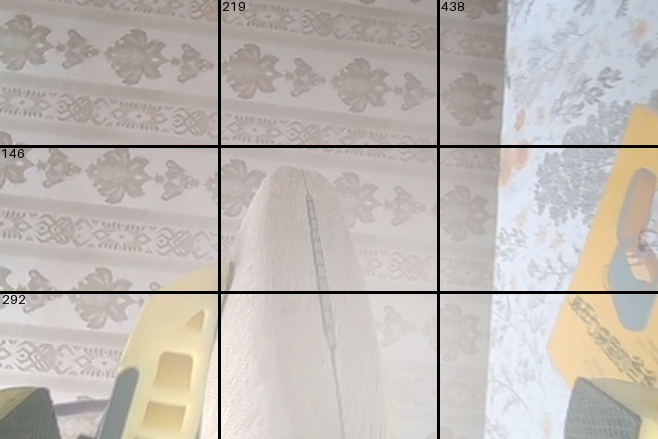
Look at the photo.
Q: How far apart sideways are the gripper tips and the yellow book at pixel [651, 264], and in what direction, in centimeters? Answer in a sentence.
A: Compared with the fingertips, the yellow book at pixel [651, 264] sits off to the side by 21.1cm right.
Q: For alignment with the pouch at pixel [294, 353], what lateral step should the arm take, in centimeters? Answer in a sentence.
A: Seen from the wrist camera, the pouch at pixel [294, 353] is offset from the fingertips by 0.3cm left.
